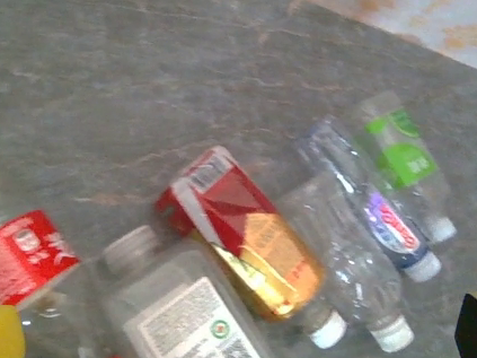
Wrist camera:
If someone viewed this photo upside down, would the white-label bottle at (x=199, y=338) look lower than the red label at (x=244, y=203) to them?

no

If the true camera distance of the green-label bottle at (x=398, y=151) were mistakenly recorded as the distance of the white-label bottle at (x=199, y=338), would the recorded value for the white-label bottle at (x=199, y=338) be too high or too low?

too high

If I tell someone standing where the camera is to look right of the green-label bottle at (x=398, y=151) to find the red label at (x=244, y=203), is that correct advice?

no

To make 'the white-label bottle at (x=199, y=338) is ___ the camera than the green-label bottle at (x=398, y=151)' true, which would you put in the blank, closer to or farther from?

closer to

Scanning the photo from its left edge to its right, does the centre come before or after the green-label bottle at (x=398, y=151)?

before

